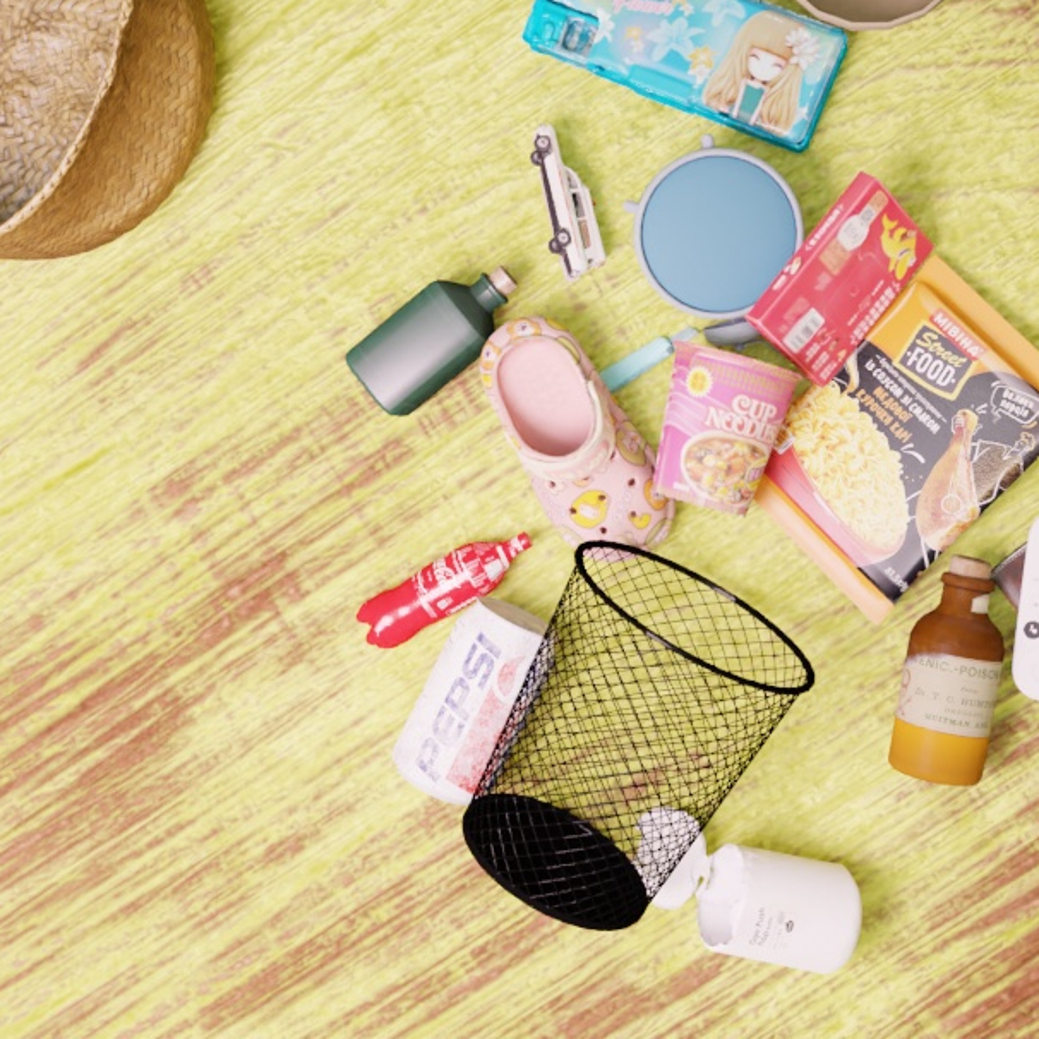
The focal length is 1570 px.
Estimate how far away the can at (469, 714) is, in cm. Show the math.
Edges: (513, 605), (426, 794)
True size ≈ 15.2 cm
Size in the image = sqrt((513 - 426)^2 + (794 - 605)^2) = 208 px
Depth = focal length * true size / size in the image = 1570 * 15.2 / 208 = 114.7 cm
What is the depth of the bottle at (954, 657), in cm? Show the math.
Edges: (976, 557), (925, 781)
True size ≈ 16.3 cm
Size in the image = sqrt((976 - 925)^2 + (781 - 557)^2) = 230 px
Depth = focal length * true size / size in the image = 1570 * 16.3 / 230 = 111.3 cm
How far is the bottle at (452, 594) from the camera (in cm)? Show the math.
Edges: (366, 633), (530, 538)
True size ≈ 14.0 cm
Size in the image = sqrt((530 - 366)^2 + (633 - 538)^2) = 190 px
Depth = focal length * true size / size in the image = 1570 * 14.0 / 190 = 115.7 cm
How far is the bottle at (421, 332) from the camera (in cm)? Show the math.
Edges: (367, 391), (509, 274)
True size ≈ 13.6 cm
Size in the image = sqrt((509 - 367)^2 + (391 - 274)^2) = 184 px
Depth = focal length * true size / size in the image = 1570 * 13.6 / 184 = 116.0 cm
